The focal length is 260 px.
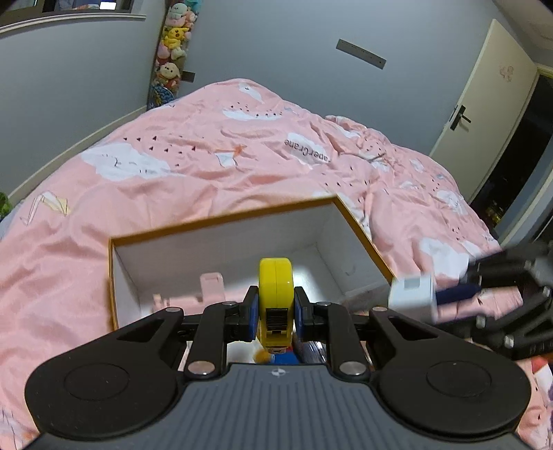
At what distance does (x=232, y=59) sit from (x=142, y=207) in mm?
1926

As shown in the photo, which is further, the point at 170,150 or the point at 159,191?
the point at 170,150

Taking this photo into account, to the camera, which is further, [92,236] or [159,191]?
[159,191]

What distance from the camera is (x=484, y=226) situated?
3.377 ft

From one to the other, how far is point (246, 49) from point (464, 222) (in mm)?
1927

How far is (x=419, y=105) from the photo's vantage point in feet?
5.836

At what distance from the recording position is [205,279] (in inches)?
12.78

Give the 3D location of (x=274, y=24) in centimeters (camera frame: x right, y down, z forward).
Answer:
(-3.0, -159.3, 152.9)

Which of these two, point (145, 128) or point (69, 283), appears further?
point (145, 128)

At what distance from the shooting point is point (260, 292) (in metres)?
0.142

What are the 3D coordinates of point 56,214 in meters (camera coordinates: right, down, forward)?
(-0.314, -0.024, 0.266)

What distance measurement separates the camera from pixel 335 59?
1.669 metres

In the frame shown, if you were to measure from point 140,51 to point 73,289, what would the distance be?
2056mm

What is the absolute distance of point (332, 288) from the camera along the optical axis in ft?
1.276

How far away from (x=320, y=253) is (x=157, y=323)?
1.170ft

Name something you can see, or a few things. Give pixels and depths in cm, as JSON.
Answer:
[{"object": "open box", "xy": [221, 222], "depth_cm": 31.5}, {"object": "yellow tape measure", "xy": [275, 294], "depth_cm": 14.1}, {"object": "wall", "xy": [277, 42], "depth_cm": 162.5}, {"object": "quilt", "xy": [207, 138], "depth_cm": 68.3}]

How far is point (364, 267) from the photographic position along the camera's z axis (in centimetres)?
33.4

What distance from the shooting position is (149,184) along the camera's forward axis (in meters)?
0.417
